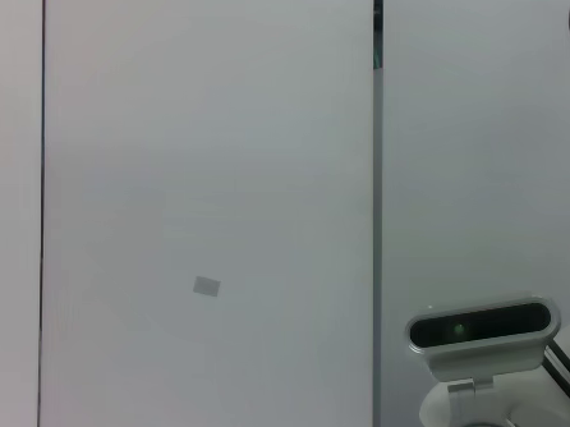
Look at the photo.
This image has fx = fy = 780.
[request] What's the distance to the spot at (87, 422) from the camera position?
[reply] approx. 89.4 centimetres
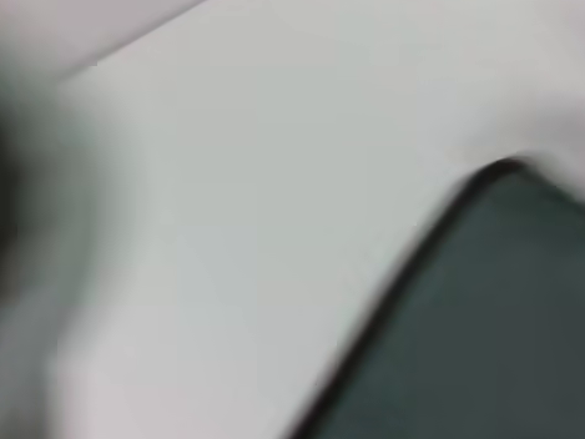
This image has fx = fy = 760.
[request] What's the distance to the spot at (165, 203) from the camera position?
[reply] approx. 34.6 centimetres
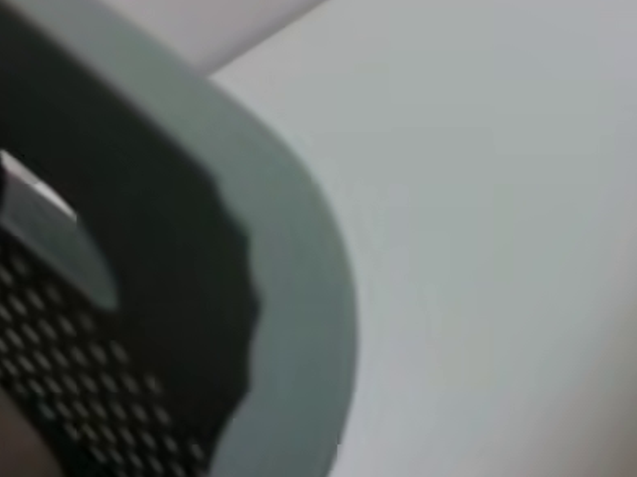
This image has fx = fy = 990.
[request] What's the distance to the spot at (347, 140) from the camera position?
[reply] approx. 38.3 centimetres
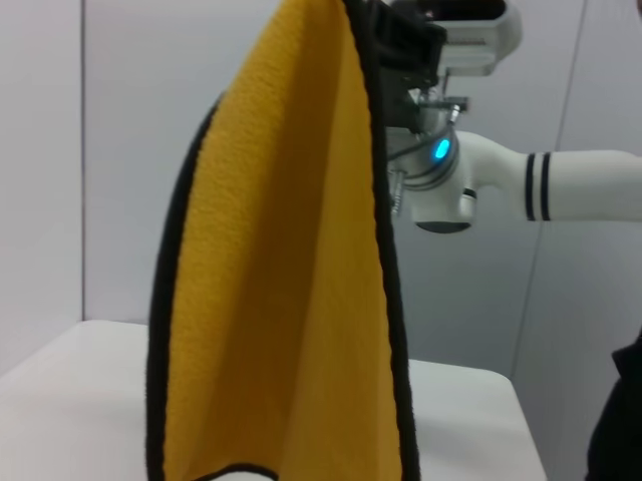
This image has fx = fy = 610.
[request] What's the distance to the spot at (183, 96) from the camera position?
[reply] approx. 74.8 centimetres
